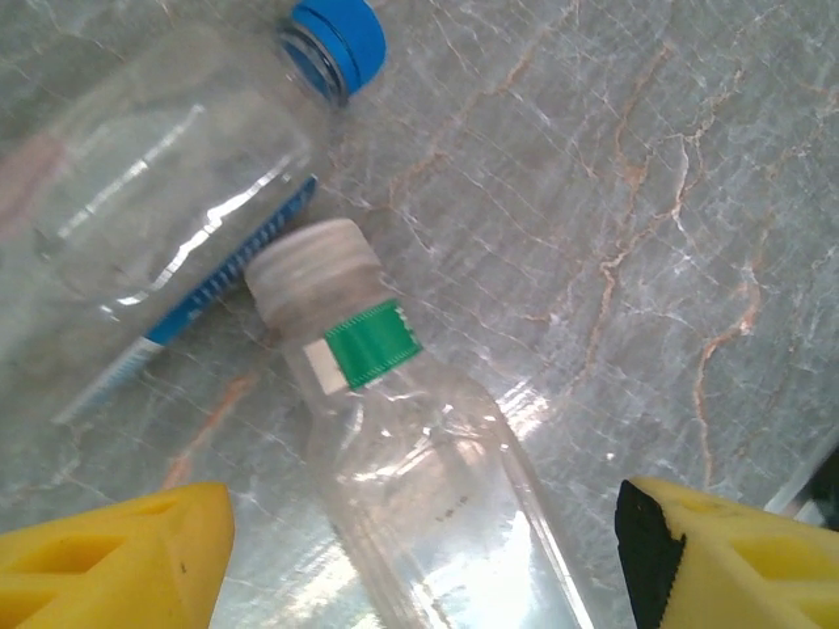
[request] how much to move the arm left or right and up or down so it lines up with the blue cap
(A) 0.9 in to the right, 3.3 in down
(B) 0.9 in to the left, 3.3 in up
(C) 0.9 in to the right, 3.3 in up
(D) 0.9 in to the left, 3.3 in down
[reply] B
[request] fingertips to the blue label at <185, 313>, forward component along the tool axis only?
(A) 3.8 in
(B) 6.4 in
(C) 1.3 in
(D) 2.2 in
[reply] D
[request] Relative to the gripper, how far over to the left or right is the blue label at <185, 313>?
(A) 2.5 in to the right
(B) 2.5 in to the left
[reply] B
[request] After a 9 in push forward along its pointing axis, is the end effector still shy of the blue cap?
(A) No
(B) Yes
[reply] A
